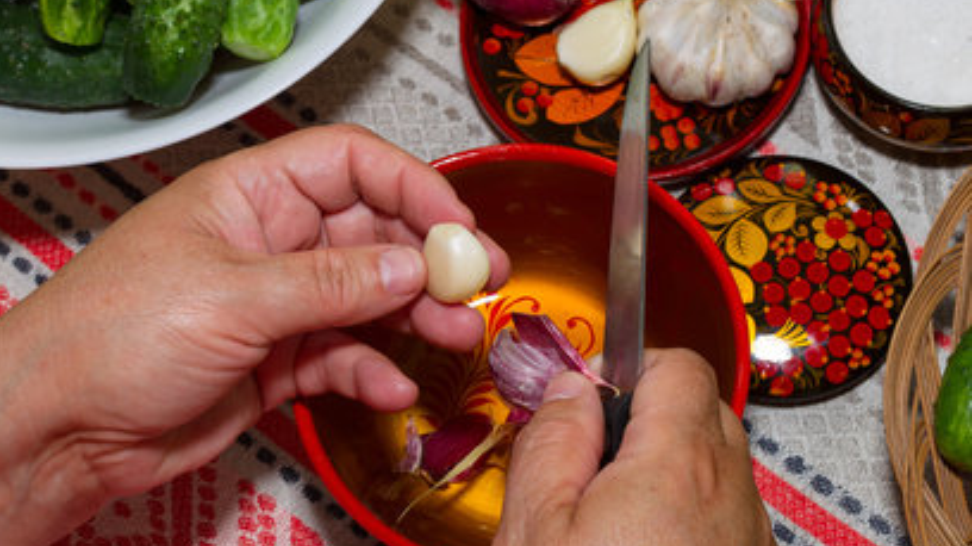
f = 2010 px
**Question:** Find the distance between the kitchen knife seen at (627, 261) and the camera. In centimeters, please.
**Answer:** 62.1 centimeters

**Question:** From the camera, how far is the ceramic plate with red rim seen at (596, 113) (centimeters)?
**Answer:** 73.2 centimeters

